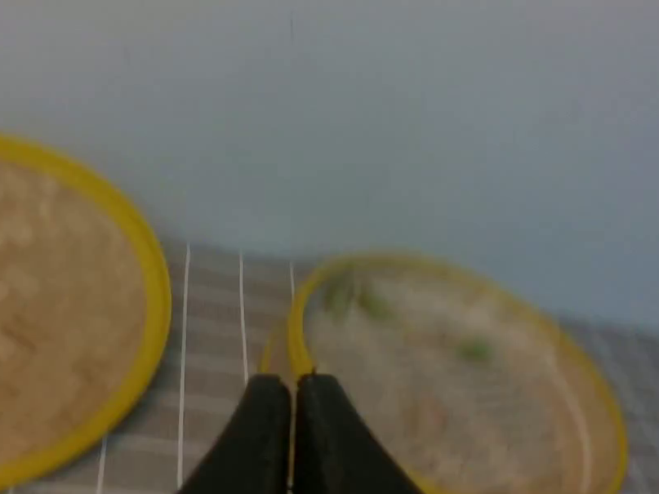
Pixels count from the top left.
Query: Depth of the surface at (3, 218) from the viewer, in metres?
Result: about 0.499 metres
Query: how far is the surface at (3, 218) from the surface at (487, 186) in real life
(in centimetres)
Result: about 38.6 centimetres
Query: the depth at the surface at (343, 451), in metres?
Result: about 0.090 metres
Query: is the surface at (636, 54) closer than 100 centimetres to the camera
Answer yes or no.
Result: yes
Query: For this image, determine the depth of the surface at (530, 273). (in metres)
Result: about 0.709 metres
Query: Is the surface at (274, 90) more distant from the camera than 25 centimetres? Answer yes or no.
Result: yes
